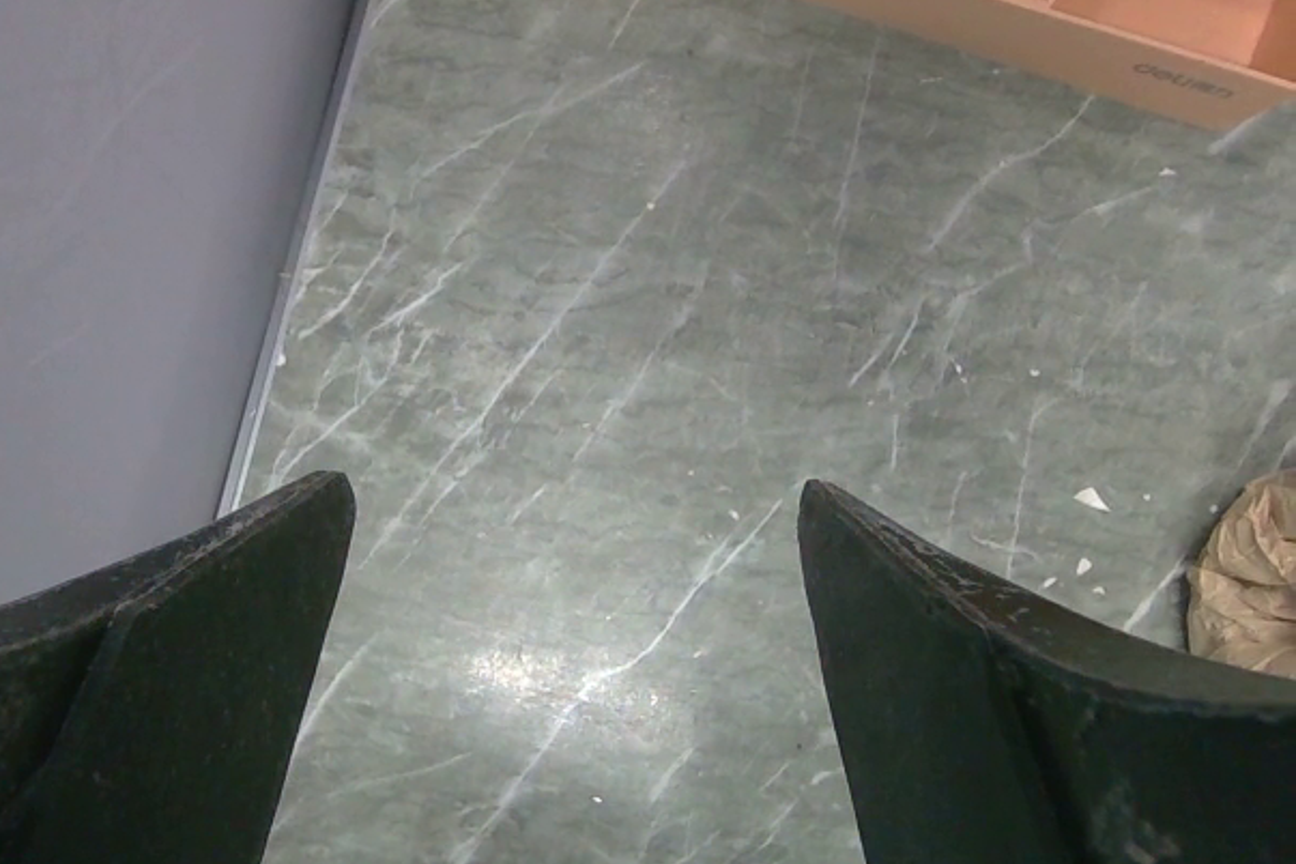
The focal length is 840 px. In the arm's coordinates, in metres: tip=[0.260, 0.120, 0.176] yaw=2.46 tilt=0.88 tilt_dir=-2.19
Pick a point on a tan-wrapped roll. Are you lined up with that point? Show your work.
Tan-wrapped roll: at (1241, 624)
Going straight down, the gripper lands at: (649, 450)
Gap right in the image ≈ 0.190 m
Gap up in the image ≈ -0.053 m
Image right, in the arm's axes = (cos(yaw), sin(yaw)) = (cos(2.46), sin(2.46)) = (-0.777, 0.630)
Image up, in the arm's axes = (-sin(yaw), cos(yaw)) = (-0.630, -0.777)
Move = gap right × image right + gap up × image up = 0.190 × (-0.777, 0.630) + (-0.053) × (-0.630, -0.777) = (-0.114, 0.161) m
New position = tip + move = (0.260, 0.120) + (-0.114, 0.161) = (0.146, 0.281) m
Length of the move = √((-0.114)² + 0.161²) = 0.197 m
Lined up (within 0.02 m)? 0.197 ≥ 0.02, so no
